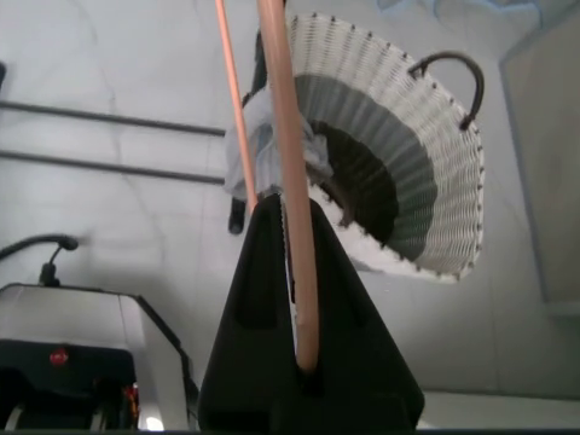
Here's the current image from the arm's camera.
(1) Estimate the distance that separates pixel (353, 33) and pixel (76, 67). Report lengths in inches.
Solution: 31.7 inches
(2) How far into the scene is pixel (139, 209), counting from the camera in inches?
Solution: 39.5 inches
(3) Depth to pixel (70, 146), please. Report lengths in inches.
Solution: 39.5 inches
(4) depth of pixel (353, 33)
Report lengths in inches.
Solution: 28.7 inches
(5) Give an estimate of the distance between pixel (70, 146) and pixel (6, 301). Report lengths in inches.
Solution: 19.4 inches
